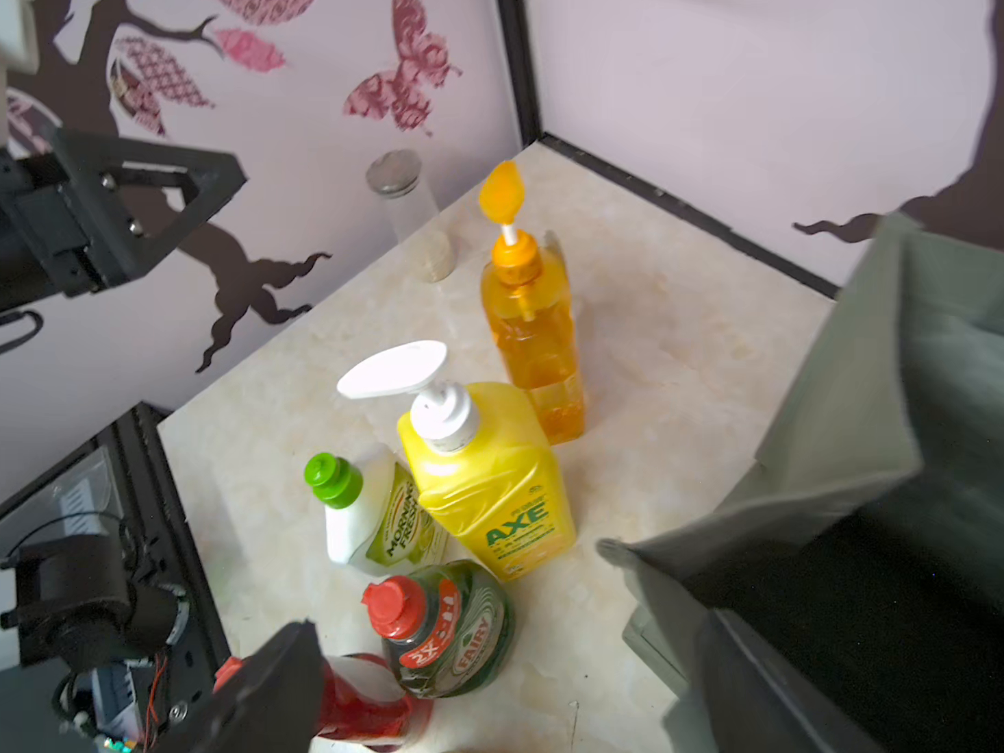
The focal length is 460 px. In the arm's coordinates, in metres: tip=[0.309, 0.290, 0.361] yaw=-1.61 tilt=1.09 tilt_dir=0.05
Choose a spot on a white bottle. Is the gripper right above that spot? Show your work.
White bottle: pixel (373, 514)
Where the gripper would land: (588, 713)
Offset right in the image ≈ -0.139 m
Offset up in the image ≈ 0.109 m
Image right, in the arm's axes = (cos(yaw), sin(yaw)) = (cos(-1.61), sin(-1.61)) = (-0.039, -0.999)
Image up, in the arm's axes = (-sin(yaw), cos(yaw)) = (0.999, -0.039)
Move = offset right * image right + offset up * image up = -0.139 * (-0.039, -0.999) + 0.109 * (0.999, -0.039) = (0.114, 0.135) m
Target = tip + move = (0.309, 0.290) + (0.114, 0.135) = (0.423, 0.425) m
Distance to move = sqrt(0.114^2 + 0.135^2) = 0.177 m
Lined up (within 0.02 m)? 0.177 >= 0.02, so no
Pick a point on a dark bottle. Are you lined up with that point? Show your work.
Dark bottle: pixel (446, 636)
Where the gripper would land: (588, 713)
Offset right in the image ≈ -0.075 m
Offset up in the image ≈ 0.031 m
Image right, in the arm's axes = (cos(yaw), sin(yaw)) = (cos(-1.61), sin(-1.61)) = (-0.039, -0.999)
Image up, in the arm's axes = (-sin(yaw), cos(yaw)) = (0.999, -0.039)
Move = offset right * image right + offset up * image up = -0.075 * (-0.039, -0.999) + 0.031 * (0.999, -0.039) = (0.034, 0.074) m
Target = tip + move = (0.309, 0.290) + (0.034, 0.074) = (0.343, 0.364) m
Distance to move = sqrt(0.034^2 + 0.074^2) = 0.081 m
Lined up (within 0.02 m)? 0.081 >= 0.02, so no
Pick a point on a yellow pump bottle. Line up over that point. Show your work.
Yellow pump bottle: pixel (494, 485)
Where the gripper would land: (588, 713)
Offset right in the image ≈ -0.037 m
Offset up in the image ≈ 0.098 m
Image right, in the arm's axes = (cos(yaw), sin(yaw)) = (cos(-1.61), sin(-1.61)) = (-0.039, -0.999)
Image up, in the arm's axes = (-sin(yaw), cos(yaw)) = (0.999, -0.039)
Move = offset right * image right + offset up * image up = -0.037 * (-0.039, -0.999) + 0.098 * (0.999, -0.039) = (0.099, 0.033) m
Target = tip + move = (0.309, 0.290) + (0.099, 0.033) = (0.408, 0.323) m
Distance to move = sqrt(0.099^2 + 0.033^2) = 0.104 m
Already lined up (within 0.02 m)? 0.104 >= 0.02, so no
